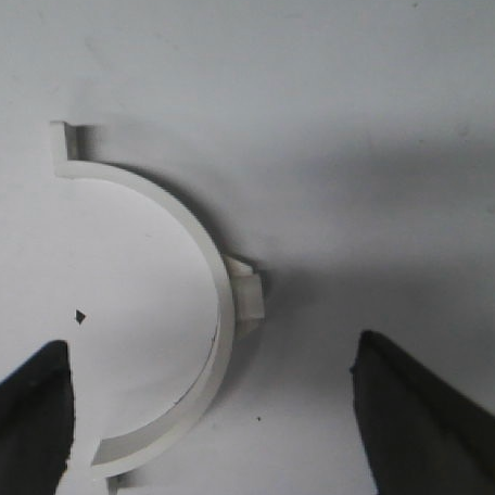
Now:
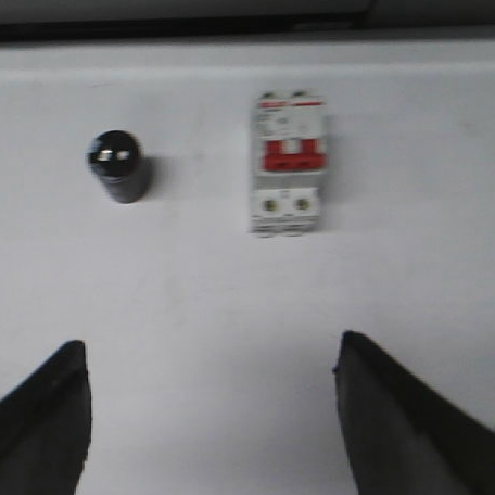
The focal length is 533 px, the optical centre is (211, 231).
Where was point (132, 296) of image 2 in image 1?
out of view
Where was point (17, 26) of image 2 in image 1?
out of view
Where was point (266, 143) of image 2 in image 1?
out of view
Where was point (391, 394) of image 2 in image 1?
on the gripper
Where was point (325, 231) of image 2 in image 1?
out of view
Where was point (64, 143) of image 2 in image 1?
out of view
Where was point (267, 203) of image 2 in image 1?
out of view
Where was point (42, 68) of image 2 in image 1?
out of view
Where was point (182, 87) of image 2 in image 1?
out of view
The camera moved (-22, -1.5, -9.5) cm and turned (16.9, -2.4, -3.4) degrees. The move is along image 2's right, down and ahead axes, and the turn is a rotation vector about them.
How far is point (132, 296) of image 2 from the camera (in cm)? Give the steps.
Same point in image 1: out of view, so can't triangulate
Estimated depth ≈ 32.5 cm
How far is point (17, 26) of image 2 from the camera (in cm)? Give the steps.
Same point in image 1: out of view, so can't triangulate
Estimated depth ≈ 34.5 cm
